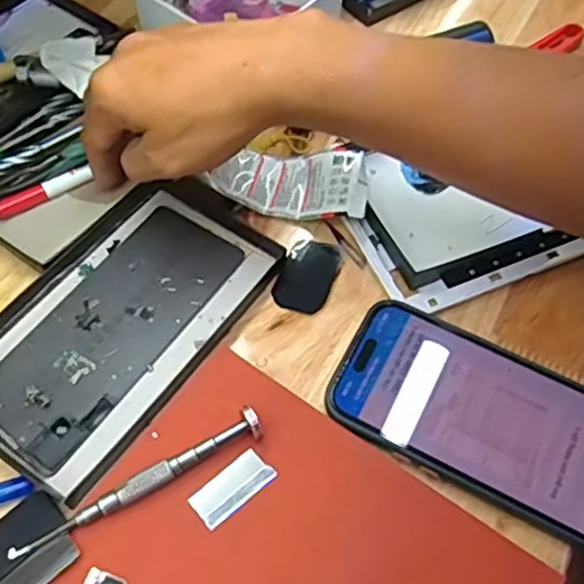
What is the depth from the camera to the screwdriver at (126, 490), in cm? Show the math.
Edge pixels: (11, 559), (256, 413)
Actual span across the line of sight ≈ 13.0 cm
Apparent span = √((256 − 11)² + (559 − 413)²) = 285 px
Focal length ≈ 690 px
Depth = focal length × actual span / apparent span = 690 × 13.0 / 285 = 31.5 cm
